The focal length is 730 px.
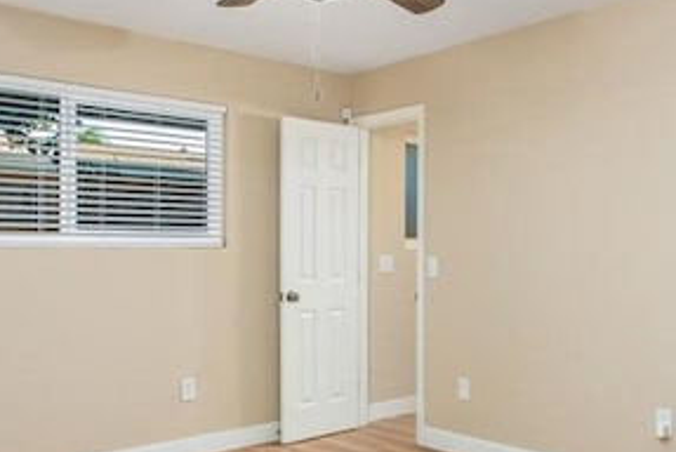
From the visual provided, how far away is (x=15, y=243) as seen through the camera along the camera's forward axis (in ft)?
13.3

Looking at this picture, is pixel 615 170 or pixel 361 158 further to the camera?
pixel 361 158

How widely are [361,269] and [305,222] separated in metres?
0.58

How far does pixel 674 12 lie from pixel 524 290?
1.66 m

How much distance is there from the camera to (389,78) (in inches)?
200

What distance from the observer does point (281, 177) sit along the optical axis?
15.9ft

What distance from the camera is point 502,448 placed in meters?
4.15

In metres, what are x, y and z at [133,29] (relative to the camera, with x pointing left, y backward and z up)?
(1.14, -4.44, 1.11)

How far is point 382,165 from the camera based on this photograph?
5636 mm

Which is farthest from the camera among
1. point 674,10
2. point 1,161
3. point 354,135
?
point 354,135

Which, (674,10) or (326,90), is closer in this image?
(674,10)

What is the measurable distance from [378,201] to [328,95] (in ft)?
2.85

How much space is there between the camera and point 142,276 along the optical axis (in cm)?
445

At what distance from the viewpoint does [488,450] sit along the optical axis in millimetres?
4230

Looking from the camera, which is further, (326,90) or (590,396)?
(326,90)

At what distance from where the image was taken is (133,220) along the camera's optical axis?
446cm

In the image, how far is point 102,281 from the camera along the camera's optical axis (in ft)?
14.2

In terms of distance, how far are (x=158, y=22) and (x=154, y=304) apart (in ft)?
5.27

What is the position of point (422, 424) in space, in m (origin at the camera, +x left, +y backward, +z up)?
(-0.56, -4.68, -1.30)

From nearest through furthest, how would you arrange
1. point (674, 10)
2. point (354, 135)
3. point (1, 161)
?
point (674, 10)
point (1, 161)
point (354, 135)

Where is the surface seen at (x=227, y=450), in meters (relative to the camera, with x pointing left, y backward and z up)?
(0.68, -4.64, -1.41)

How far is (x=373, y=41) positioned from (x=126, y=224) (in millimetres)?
1814

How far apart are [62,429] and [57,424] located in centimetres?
4
